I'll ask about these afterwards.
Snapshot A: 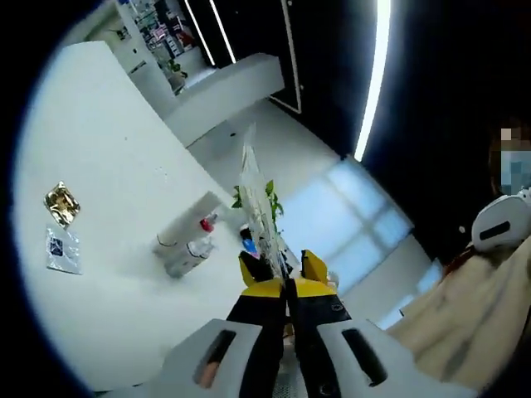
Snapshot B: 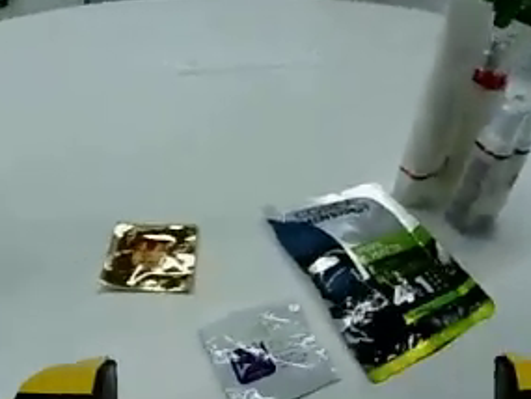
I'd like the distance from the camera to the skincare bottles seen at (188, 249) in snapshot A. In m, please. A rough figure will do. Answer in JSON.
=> {"result_m": 0.3}
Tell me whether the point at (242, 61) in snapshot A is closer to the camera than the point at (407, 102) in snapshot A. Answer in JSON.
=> {"result": false}
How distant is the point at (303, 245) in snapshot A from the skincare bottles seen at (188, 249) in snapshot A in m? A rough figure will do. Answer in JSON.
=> {"result_m": 2.1}
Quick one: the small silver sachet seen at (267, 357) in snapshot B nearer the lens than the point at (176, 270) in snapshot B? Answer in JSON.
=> {"result": true}
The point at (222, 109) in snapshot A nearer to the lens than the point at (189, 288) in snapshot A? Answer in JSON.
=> {"result": false}
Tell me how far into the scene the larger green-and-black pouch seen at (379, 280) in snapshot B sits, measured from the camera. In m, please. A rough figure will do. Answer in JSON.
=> {"result_m": 0.3}
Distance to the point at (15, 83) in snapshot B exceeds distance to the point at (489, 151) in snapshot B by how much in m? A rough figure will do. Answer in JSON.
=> {"result_m": 0.2}
